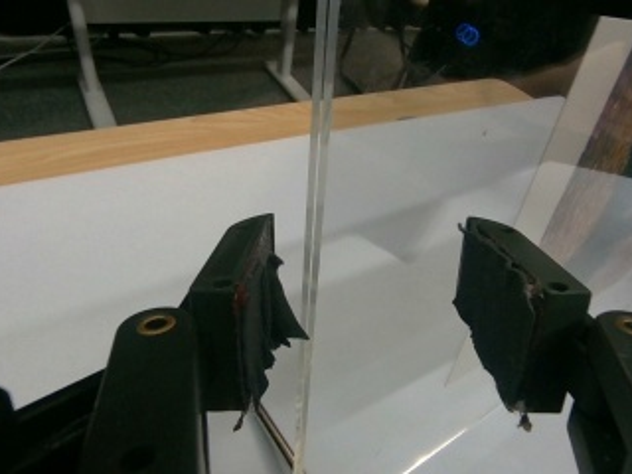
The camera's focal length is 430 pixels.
<question>Depth check: is the spot at x=575, y=291 in front of the spot at x=297, y=212 from the camera's point of view? Answer in JSON.</question>
<answer>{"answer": true}</answer>
<question>Depth check: is the spot at x=188, y=32 in front of the spot at x=498, y=277 from the camera's point of view? Answer in JSON.</question>
<answer>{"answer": false}</answer>
<question>Depth check: is the spot at x=157, y=336 in front of the spot at x=50, y=253 from the camera's point of view? Answer in JSON.</question>
<answer>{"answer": true}</answer>
<question>Range to the spot at x=182, y=42 (cm)? Answer in JSON.</question>
<answer>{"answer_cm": 205.5}</answer>
<question>How long would a straight line from the spot at x=297, y=212 to the spot at x=157, y=336 be (cm)? Answer in JSON.</question>
<answer>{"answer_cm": 25.9}</answer>
